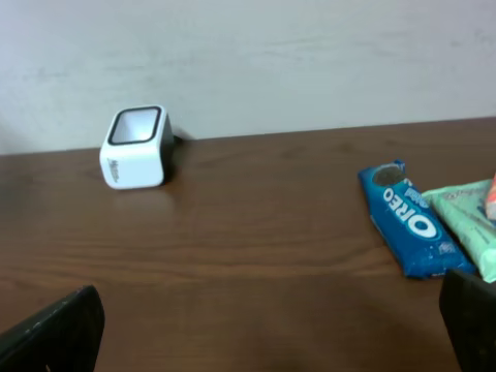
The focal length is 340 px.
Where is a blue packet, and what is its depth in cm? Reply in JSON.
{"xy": [428, 253], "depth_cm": 29.3}
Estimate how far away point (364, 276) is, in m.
0.31
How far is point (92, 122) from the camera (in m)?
0.62
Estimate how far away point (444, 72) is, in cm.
55.0
